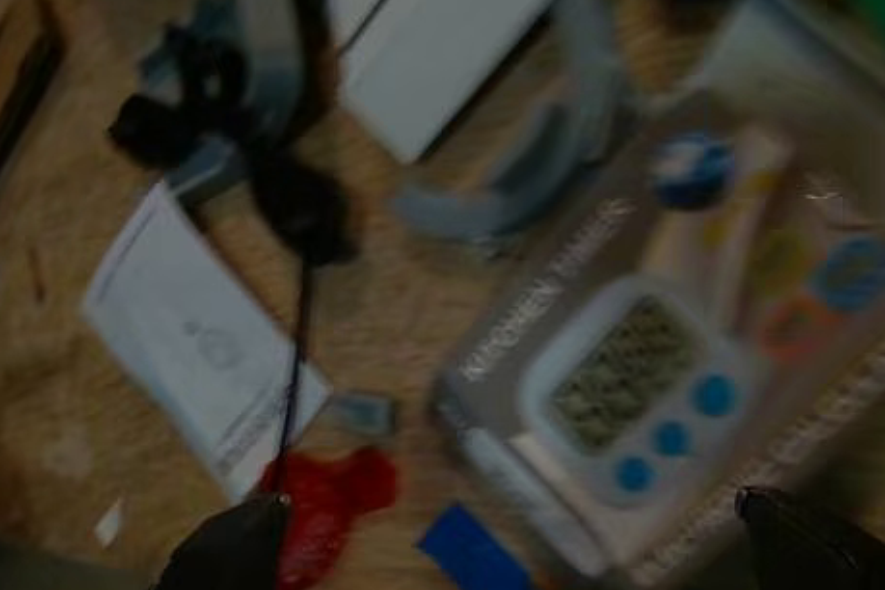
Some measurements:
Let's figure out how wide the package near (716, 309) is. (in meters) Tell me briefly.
Approximately 0.078 metres.

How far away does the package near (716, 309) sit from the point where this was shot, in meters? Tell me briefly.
About 0.129 metres.

